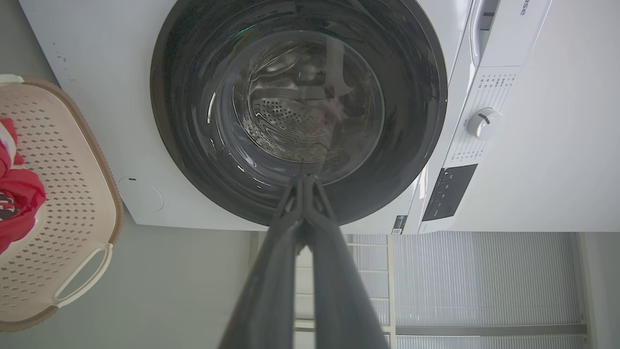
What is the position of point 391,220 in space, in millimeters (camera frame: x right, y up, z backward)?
(199, -125, -572)

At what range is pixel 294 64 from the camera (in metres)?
0.43

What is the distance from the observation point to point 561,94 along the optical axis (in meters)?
0.42

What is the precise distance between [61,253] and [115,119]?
0.838 feet

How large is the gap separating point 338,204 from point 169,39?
0.42m

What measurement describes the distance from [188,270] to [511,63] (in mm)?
1155

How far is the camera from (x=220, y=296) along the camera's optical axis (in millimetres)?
1242

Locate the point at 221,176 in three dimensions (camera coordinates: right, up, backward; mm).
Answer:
(-179, -17, -491)

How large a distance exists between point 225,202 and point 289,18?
0.37 m

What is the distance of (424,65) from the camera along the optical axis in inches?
13.75

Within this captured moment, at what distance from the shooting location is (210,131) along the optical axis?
0.45 m

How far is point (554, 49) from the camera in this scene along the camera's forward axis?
0.37 metres

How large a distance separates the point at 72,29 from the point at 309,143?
45.5cm

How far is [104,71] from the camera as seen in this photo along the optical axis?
0.41 metres

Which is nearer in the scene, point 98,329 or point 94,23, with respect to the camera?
point 94,23

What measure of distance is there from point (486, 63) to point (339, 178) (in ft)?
1.05

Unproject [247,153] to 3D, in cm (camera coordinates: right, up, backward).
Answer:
(-13.2, 3.1, -51.7)

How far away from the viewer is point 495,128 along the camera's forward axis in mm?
430

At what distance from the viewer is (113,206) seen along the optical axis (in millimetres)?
435

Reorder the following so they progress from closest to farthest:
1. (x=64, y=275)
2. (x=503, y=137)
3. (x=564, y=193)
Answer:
(x=64, y=275)
(x=503, y=137)
(x=564, y=193)

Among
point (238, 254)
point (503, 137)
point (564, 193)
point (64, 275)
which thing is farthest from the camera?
point (238, 254)

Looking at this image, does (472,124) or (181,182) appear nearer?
(472,124)
